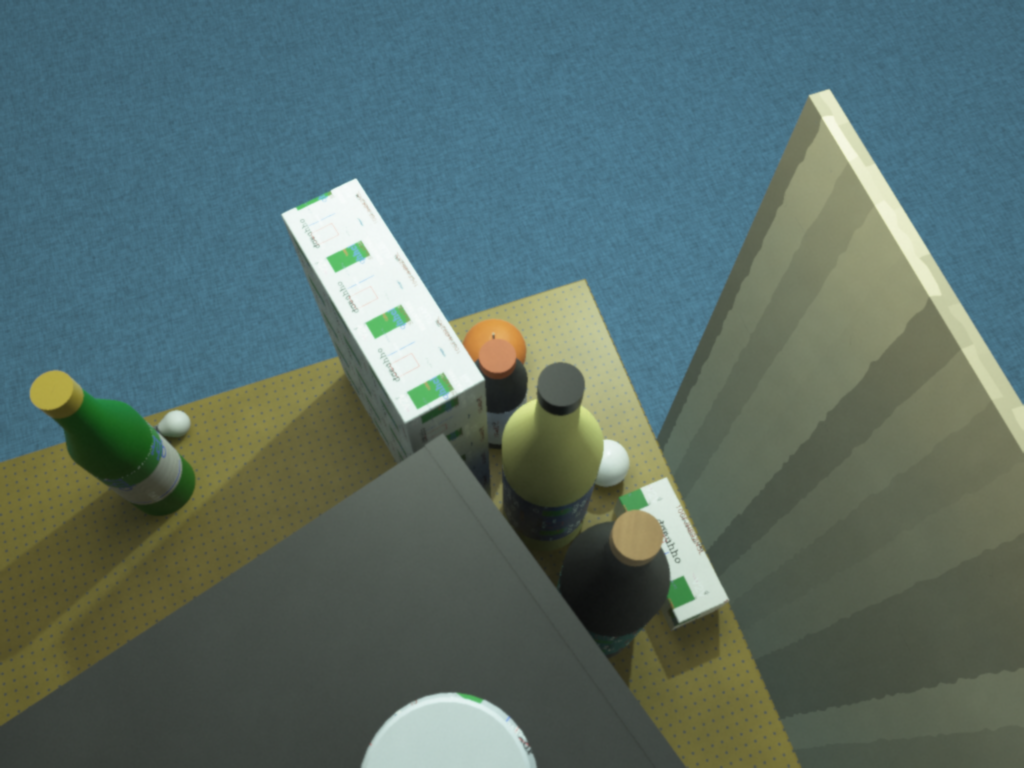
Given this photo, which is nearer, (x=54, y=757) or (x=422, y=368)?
(x=54, y=757)

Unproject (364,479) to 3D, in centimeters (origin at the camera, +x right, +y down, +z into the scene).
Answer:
(-13.8, 9.0, 87.0)

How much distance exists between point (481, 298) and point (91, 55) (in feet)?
3.403

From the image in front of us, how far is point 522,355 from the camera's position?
0.876 metres

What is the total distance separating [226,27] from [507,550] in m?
1.836

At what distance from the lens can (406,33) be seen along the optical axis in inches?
80.22

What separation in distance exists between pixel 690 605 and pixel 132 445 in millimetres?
473

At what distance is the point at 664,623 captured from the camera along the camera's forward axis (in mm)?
820

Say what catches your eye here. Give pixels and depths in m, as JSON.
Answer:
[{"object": "bottle", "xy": [501, 386], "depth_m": 0.764}]

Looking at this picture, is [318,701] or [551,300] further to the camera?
[551,300]

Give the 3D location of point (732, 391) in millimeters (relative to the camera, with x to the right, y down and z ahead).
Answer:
(288, 10, 1212)

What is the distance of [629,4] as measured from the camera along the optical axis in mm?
2074

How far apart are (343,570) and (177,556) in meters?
0.353

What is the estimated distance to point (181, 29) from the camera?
203.9 centimetres

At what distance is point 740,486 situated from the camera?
129.7 centimetres

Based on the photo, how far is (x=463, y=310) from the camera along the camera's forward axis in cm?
177.2

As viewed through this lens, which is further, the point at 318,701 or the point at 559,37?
the point at 559,37

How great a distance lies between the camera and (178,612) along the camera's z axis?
54.5cm
